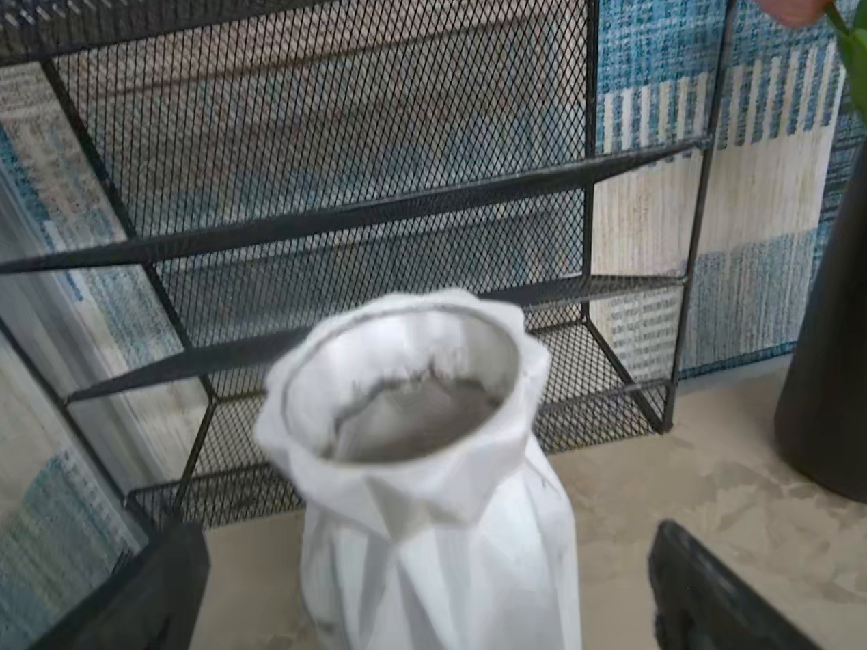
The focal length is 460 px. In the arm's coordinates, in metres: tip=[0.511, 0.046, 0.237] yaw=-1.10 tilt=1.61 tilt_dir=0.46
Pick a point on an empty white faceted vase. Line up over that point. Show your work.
Empty white faceted vase: pixel (432, 597)
Spot straight below the gripper: (418, 550)
Offset right in the image: about 0.001 m
Offset up in the image: about -0.003 m
Image right, in the arm's axes = (cos(yaw), sin(yaw)) = (cos(-1.10), sin(-1.10)) = (0.454, -0.891)
Image up, in the arm's axes = (-sin(yaw), cos(yaw)) = (0.891, 0.454)
Move = offset right * image right + offset up * image up = 0.001 * (0.454, -0.891) + (-0.003) * (0.891, 0.454) = (-0.002, -0.002) m
Goal = tip + move = (0.511, 0.046) + (-0.002, -0.002) = (0.509, 0.044) m
Distance to move = sqrt((-0.002)^2 + (-0.002)^2) = 0.003 m
Lined up to begin with (within 0.02 m)? 0.003 < 0.02, so yes
